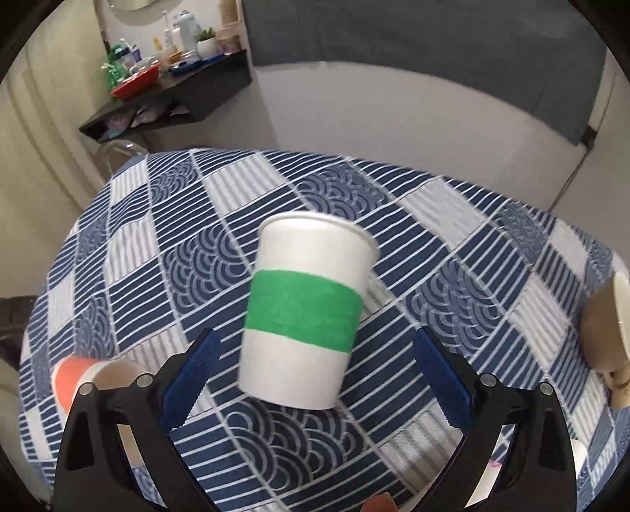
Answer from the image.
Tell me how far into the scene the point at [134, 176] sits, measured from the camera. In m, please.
Around 0.280 m.

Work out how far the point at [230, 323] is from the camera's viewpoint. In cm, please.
About 16.5 cm.

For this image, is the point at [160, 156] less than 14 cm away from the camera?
no

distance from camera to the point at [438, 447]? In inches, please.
About 4.3 in.

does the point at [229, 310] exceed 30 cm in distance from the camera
no

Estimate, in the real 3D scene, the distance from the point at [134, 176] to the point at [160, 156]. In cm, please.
It comes to 5.2 cm.

